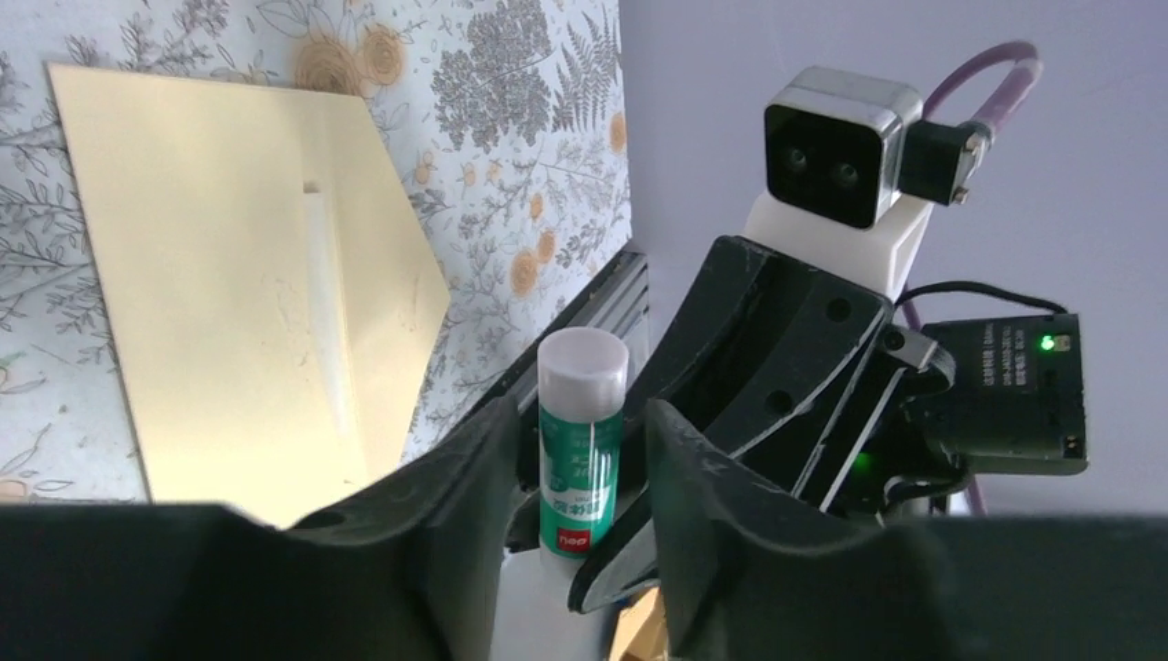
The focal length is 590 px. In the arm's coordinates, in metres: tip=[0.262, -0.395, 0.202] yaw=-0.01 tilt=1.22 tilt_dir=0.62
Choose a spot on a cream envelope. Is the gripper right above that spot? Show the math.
Cream envelope: at (273, 285)
Going straight down, the gripper lands at: (136, 327)
Offset right in the picture ≈ 0.059 m
Offset up in the picture ≈ 0.006 m
Picture right, in the arm's axes = (cos(yaw), sin(yaw)) = (cos(-0.01), sin(-0.01)) = (1.000, -0.010)
Picture up, in the arm's axes = (-sin(yaw), cos(yaw)) = (0.010, 1.000)
Move = offset right × picture right + offset up × picture up = 0.059 × (1.000, -0.010) + 0.006 × (0.010, 1.000) = (0.059, 0.005) m
Target = tip + move = (0.262, -0.395) + (0.059, 0.005) = (0.321, -0.390) m
Length of the move = √(0.059² + 0.005²) = 0.059 m
Lined up (within 0.02 m)? 0.059 ≥ 0.02, so no
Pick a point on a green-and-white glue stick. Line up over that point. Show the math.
Green-and-white glue stick: at (581, 354)
Going straight down, the gripper lands at: (136, 327)
Offset right in the picture ≈ -0.010 m (measured parallel to the ground, though from here the point appears right of the landing spot)
Offset up in the picture ≈ 0.018 m (measured parallel to the ground, though from here the point appears below the landing spot)
Picture right, in the arm's axes = (cos(yaw), sin(yaw)) = (cos(-0.01), sin(-0.01)) = (1.000, -0.010)
Picture up, in the arm's axes = (-sin(yaw), cos(yaw)) = (0.010, 1.000)
Move = offset right × picture right + offset up × picture up = -0.010 × (1.000, -0.010) + 0.018 × (0.010, 1.000) = (-0.010, 0.018) m
Target = tip + move = (0.262, -0.395) + (-0.010, 0.018) = (0.252, -0.377) m
Length of the move = √((-0.010)² + 0.018²) = 0.021 m
Lined up already (within 0.02 m)? 0.021 ≥ 0.02, so no
